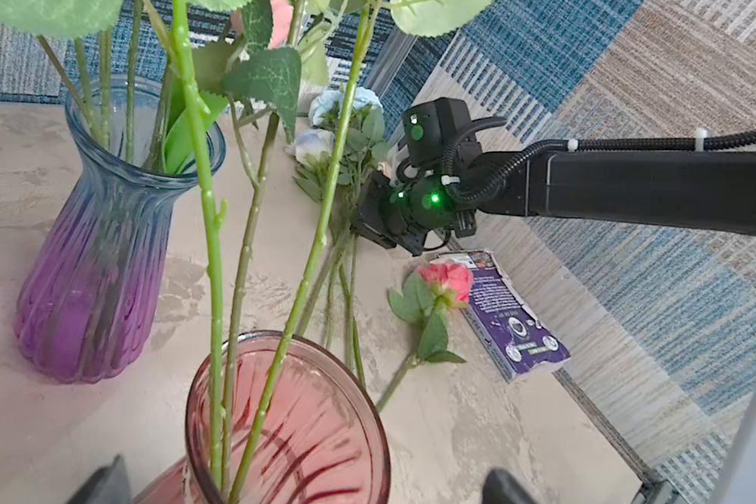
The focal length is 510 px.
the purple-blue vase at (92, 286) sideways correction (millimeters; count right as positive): -146
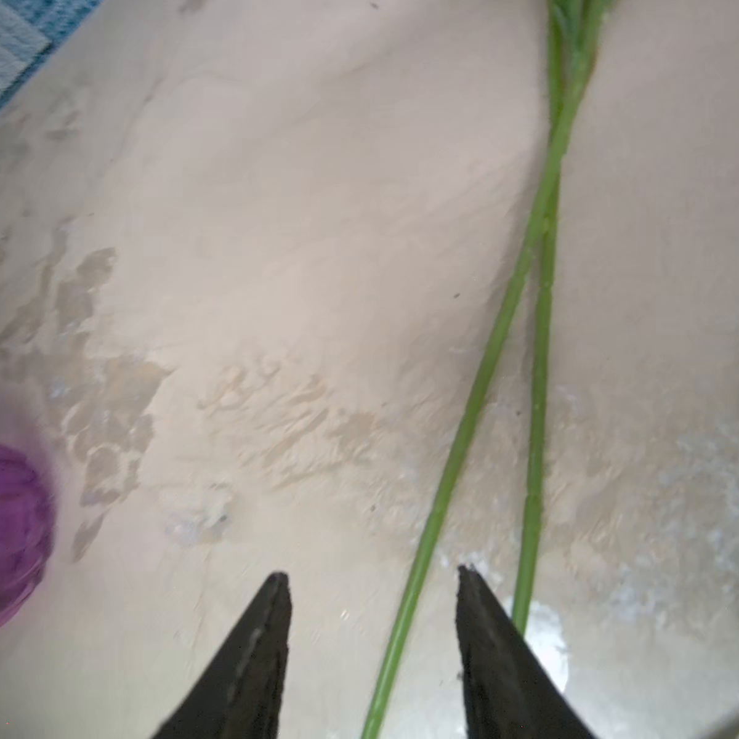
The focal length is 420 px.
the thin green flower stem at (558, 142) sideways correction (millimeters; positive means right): 71
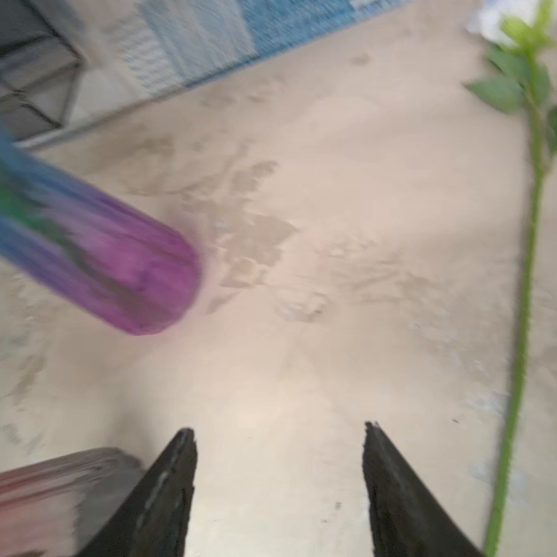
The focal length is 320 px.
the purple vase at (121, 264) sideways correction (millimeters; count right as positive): -125
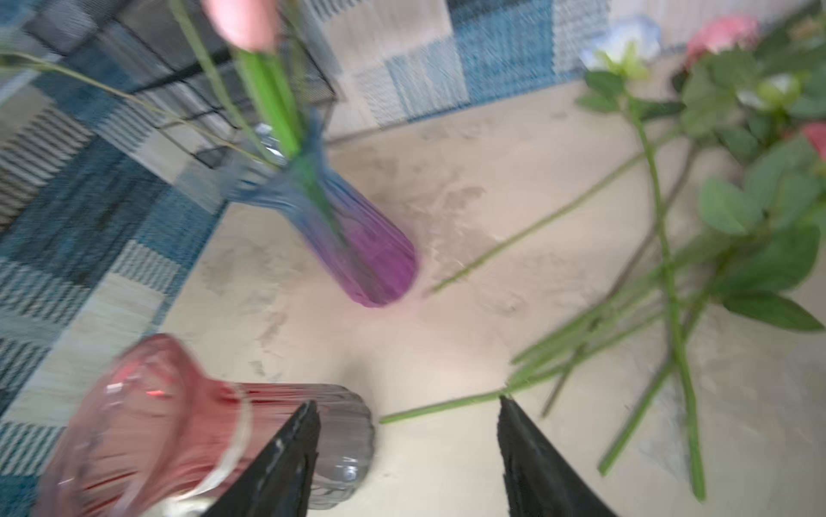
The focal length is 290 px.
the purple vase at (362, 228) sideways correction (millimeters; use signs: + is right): -44
